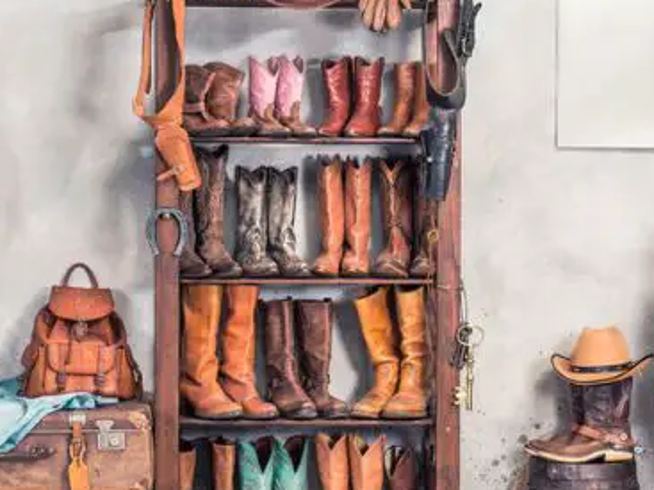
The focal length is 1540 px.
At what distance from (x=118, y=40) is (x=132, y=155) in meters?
0.41

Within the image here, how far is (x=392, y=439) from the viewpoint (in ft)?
18.1

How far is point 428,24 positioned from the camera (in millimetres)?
5322

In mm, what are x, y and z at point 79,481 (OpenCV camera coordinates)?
(-791, 757, 4920)

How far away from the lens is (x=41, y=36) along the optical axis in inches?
214

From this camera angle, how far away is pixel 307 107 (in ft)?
18.1

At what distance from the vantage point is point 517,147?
5560 mm

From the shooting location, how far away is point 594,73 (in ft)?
18.2

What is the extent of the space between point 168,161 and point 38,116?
696 millimetres

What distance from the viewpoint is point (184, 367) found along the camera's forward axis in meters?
5.21

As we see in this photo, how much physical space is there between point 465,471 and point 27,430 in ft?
5.28

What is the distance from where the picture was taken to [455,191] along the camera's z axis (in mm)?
5065

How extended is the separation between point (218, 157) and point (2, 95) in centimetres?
84

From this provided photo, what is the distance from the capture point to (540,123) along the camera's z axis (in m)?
5.57

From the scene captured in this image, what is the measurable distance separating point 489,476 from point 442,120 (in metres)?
1.39

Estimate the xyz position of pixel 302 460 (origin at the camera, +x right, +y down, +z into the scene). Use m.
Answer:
(-0.09, 0.74, 5.29)

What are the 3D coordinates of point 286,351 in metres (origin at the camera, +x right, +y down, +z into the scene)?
(-0.14, 0.37, 5.30)

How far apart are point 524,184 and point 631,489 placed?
1.14 meters
